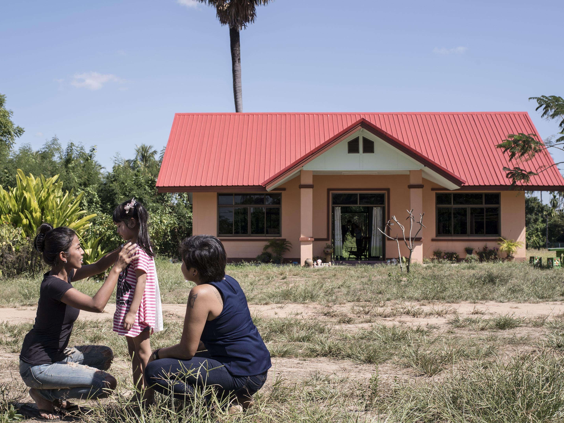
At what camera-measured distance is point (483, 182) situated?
60.1 ft

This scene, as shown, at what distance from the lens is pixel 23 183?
1137 cm

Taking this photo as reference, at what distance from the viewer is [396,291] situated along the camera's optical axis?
33.1ft

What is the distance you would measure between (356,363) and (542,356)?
161 cm

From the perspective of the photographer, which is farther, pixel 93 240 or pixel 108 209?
pixel 108 209

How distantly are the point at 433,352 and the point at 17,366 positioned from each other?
3926 millimetres

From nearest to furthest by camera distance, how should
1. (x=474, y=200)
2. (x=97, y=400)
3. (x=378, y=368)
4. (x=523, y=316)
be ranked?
(x=97, y=400), (x=378, y=368), (x=523, y=316), (x=474, y=200)

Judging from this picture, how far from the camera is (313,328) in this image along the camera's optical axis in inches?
270

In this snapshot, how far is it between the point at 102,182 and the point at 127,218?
20.0m

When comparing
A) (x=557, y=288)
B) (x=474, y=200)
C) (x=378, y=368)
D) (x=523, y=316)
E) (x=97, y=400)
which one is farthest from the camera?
(x=474, y=200)

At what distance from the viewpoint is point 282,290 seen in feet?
33.6

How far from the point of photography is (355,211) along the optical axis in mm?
20273

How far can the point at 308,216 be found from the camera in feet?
56.6

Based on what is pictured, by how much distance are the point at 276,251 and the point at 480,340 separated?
1213 cm

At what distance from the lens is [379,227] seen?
19064 millimetres

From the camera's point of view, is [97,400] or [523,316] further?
[523,316]

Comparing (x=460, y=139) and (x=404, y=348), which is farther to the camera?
(x=460, y=139)

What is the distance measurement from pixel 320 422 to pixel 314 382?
1.07 m

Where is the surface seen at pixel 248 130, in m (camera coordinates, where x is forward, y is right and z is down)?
(21.48, -1.30, -3.12)

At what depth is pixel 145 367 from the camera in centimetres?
357

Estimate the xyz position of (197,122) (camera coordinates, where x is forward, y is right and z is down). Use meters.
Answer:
(21.72, -3.33, -3.49)

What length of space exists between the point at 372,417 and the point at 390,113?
20079 mm

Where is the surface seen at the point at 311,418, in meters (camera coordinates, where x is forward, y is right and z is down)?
(3.24, 0.17, 1.20)
